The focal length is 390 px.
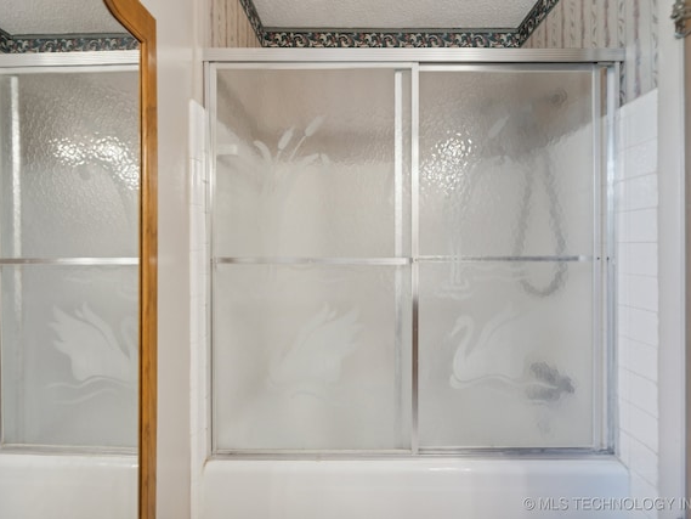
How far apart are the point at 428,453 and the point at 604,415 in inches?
24.6

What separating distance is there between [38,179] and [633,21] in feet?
5.40

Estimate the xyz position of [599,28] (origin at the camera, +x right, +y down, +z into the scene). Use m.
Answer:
(0.92, -0.83, 1.39)

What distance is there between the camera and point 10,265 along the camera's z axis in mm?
559

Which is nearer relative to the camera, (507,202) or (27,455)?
(27,455)

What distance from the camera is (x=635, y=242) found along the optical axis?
1.22 meters

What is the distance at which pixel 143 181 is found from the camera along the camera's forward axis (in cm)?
91

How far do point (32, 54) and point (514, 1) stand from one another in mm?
2012

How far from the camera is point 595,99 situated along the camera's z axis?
1.31 meters

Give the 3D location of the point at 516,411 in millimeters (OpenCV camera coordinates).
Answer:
(597, 529, 1343)

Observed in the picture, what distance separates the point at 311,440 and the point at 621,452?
1054 millimetres

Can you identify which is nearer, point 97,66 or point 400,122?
point 97,66

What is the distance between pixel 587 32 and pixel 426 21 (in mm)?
841

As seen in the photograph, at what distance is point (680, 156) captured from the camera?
3.51ft

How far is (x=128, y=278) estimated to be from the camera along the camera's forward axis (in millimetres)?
868

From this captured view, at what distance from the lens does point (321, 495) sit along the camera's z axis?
4.31 ft

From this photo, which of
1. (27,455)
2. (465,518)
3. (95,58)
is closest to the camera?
(27,455)

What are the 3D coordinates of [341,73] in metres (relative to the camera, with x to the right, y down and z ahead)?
(-0.01, -0.64, 1.34)

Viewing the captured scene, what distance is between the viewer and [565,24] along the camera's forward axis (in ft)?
5.36

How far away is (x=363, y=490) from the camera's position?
4.30 ft

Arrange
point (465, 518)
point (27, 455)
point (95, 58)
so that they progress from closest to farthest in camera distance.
1. point (27, 455)
2. point (95, 58)
3. point (465, 518)

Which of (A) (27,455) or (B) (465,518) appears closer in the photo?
(A) (27,455)

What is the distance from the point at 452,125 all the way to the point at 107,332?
117 centimetres
